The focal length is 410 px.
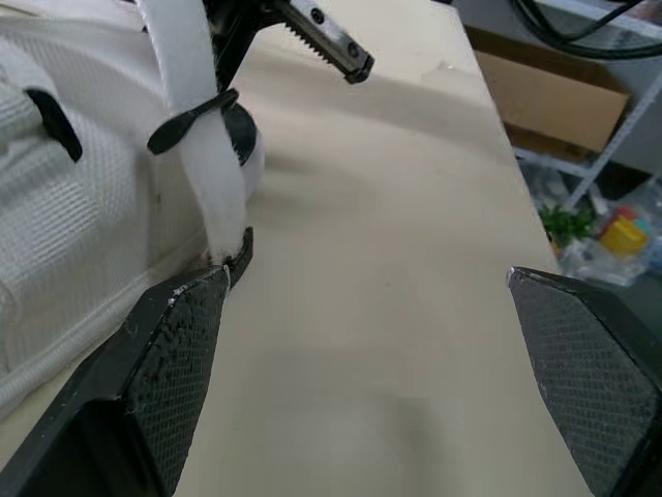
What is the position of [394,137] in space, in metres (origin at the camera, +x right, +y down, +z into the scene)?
(0.036, -0.067, 0.241)

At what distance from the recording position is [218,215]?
0.122 metres

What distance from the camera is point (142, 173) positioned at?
110mm

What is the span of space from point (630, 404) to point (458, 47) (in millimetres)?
418

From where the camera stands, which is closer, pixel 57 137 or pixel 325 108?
pixel 57 137

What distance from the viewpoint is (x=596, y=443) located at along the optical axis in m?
0.069

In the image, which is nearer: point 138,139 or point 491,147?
point 138,139

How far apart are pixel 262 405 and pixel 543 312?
0.240ft

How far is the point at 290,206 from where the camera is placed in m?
0.172

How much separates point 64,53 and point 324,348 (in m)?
0.107

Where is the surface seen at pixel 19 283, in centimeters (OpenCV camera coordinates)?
(-6.6, 0.7, 8.5)

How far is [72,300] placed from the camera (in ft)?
0.339

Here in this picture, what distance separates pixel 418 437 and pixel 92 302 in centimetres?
9.9

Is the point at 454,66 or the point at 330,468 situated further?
the point at 454,66

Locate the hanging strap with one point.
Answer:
(196, 154)

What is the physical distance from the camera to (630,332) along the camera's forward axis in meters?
0.066

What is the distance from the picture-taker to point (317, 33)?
6.29 inches

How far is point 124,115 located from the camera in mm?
106
